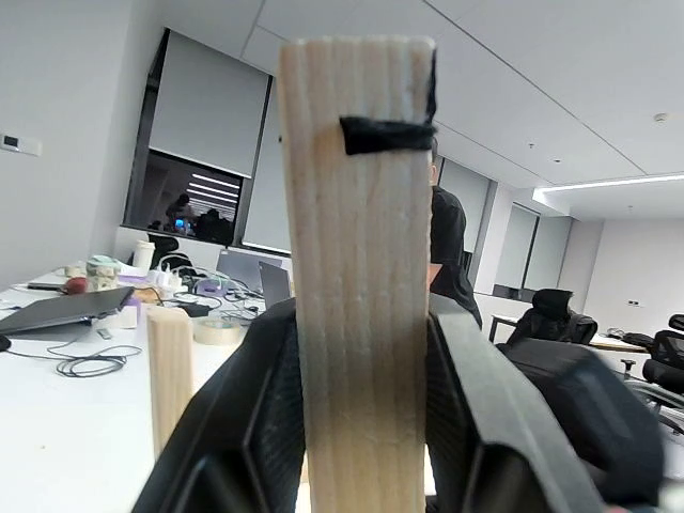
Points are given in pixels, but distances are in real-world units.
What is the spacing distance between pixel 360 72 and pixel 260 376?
6.1cm

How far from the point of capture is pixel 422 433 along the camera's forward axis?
78mm

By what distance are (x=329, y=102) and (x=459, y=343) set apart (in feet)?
0.180

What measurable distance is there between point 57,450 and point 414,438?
0.489 m

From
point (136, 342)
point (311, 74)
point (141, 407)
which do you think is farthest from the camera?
point (136, 342)

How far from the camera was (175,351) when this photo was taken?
179 millimetres

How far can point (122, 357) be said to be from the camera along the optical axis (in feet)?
2.151

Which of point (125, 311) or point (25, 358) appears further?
point (125, 311)

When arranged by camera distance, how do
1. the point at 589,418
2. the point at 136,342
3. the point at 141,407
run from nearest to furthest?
the point at 589,418
the point at 141,407
the point at 136,342

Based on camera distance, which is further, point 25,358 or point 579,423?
point 25,358

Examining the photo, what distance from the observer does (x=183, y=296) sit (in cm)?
128.2

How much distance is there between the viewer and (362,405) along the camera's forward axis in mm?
77

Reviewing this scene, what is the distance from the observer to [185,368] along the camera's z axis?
0.182 meters

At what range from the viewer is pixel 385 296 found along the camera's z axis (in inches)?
2.79

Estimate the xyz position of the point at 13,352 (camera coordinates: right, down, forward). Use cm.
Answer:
(-61.5, 13.3, 57.8)

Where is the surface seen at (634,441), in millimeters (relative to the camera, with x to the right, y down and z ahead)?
(81, 47, 92)

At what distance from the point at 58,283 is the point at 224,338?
0.700m

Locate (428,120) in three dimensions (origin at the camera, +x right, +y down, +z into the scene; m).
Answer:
(0.015, -0.032, 0.065)

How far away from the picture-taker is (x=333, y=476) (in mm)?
81

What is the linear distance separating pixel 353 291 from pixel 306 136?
33 millimetres

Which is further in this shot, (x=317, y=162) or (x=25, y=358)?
(x=25, y=358)

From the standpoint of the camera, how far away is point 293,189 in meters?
0.067
